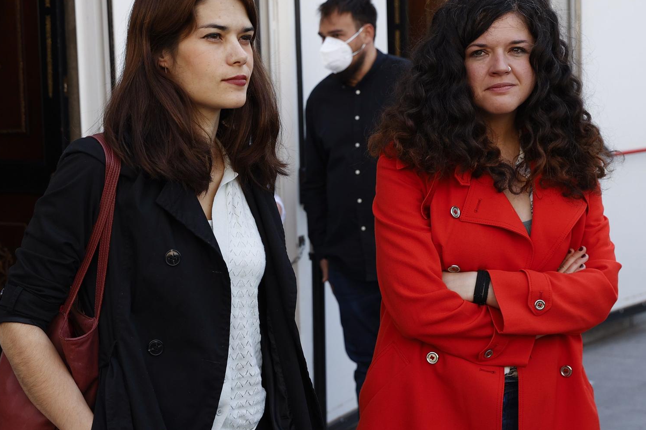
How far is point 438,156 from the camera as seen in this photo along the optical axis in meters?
2.26

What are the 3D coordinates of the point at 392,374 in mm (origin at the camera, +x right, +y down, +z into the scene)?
(161, 372, 2268)

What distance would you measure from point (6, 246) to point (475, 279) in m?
3.13

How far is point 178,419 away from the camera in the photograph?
5.67ft

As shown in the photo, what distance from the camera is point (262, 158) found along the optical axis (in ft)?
6.50

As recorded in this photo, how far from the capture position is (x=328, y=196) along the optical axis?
4317mm

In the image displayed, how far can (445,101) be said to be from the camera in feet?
7.70

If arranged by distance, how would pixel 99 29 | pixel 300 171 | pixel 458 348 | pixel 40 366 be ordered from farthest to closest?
pixel 300 171, pixel 99 29, pixel 458 348, pixel 40 366

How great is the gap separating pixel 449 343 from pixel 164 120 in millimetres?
856

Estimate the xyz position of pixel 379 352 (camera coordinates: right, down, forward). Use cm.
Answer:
(14, 33, 235)

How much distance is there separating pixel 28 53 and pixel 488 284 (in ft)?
9.47

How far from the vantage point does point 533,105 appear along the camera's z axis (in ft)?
7.81

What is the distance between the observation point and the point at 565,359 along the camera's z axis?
228 cm

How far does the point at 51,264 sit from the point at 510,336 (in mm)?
1073

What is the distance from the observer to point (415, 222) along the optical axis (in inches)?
89.3

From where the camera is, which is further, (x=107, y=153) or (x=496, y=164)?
(x=496, y=164)

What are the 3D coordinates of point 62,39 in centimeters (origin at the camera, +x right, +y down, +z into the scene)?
(-106, -71, 392)

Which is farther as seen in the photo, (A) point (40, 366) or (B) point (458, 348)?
(B) point (458, 348)

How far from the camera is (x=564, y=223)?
7.58 feet

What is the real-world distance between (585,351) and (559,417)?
4936mm

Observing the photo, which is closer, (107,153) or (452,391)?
(107,153)

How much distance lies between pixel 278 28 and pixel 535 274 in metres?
2.51

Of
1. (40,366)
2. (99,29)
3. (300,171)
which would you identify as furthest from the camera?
(300,171)
